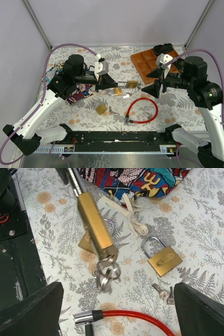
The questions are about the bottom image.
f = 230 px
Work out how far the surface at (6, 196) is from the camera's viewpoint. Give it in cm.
58.6 cm, roughly.
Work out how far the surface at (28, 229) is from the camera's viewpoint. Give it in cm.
60.5 cm, roughly.
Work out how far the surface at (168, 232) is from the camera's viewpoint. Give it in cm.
58.2 cm, roughly.
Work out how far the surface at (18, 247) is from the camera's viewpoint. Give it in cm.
58.4 cm, roughly.
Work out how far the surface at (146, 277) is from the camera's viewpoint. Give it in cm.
53.7 cm, roughly.
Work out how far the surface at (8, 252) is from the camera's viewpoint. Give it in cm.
57.8 cm, roughly.
